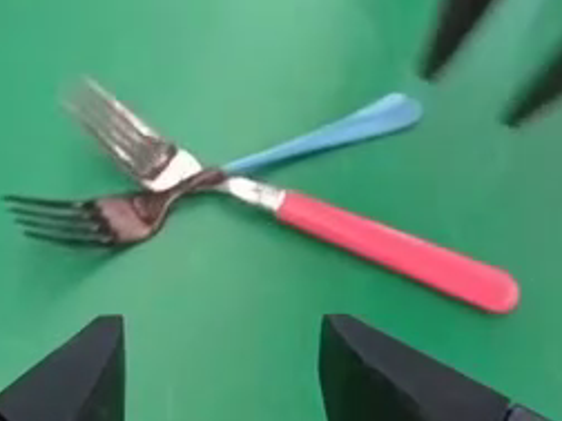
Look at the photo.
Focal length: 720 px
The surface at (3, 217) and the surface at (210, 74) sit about 12.9cm from each other.
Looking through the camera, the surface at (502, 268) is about 31.1cm away.
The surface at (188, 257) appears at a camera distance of 27.9cm.
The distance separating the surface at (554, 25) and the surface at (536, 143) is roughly 10.6cm.
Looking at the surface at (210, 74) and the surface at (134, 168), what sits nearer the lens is the surface at (134, 168).
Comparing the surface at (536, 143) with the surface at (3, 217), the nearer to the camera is the surface at (3, 217).
